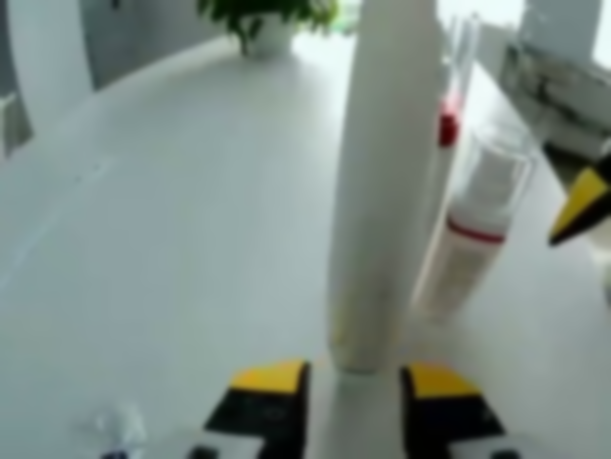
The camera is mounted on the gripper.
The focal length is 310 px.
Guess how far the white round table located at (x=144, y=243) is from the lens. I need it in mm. 241 mm, roughly.
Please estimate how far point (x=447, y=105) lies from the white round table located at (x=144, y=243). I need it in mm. roughly 249 mm
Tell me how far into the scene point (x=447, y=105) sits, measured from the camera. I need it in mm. Roughly 92 mm from the viewpoint.
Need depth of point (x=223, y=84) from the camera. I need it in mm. The depth is 571 mm.
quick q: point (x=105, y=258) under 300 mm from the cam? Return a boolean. True
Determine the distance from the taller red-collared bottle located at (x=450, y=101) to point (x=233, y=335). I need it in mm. Best guess: 170 mm.
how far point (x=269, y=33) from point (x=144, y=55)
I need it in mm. About 2509 mm apart.
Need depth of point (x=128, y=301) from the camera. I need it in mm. Its depth is about 199 mm.
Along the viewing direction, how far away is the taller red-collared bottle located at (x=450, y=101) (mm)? About 92 mm.
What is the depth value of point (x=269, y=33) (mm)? Roughly 695 mm from the viewpoint.
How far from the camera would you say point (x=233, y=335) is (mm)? Close to 177 mm.
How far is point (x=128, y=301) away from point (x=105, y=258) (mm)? That's roughly 63 mm.
